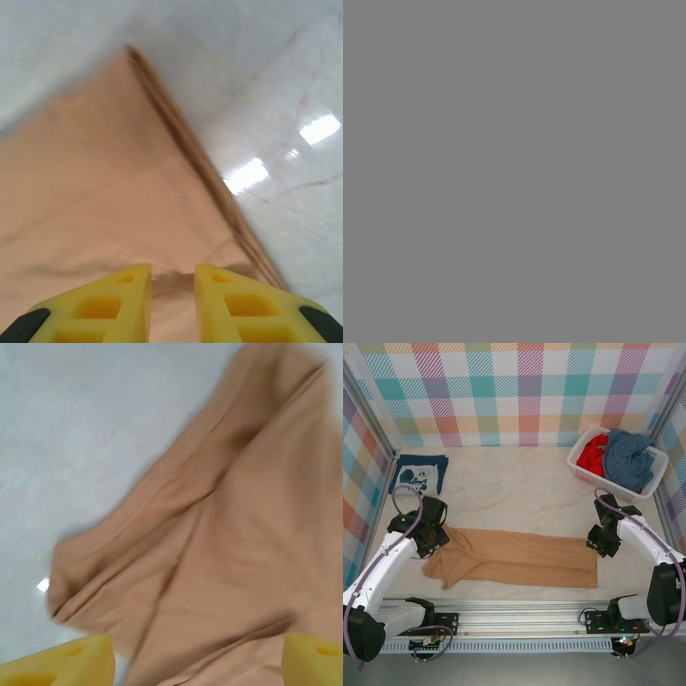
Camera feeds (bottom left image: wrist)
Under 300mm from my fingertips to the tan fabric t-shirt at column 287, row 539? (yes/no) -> yes
